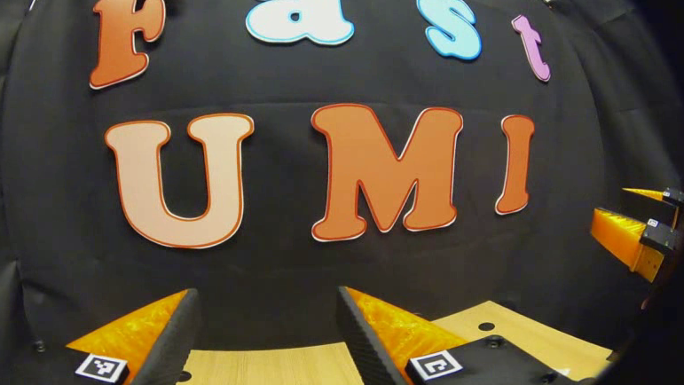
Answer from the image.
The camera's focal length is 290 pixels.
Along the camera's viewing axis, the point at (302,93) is 534 mm out.
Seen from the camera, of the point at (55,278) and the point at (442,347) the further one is the point at (55,278).
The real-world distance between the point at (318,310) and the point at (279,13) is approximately 790 mm.
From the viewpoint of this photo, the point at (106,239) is 459 mm away.
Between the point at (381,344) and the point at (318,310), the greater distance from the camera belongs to the point at (318,310).
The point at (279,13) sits 504 mm from the camera.
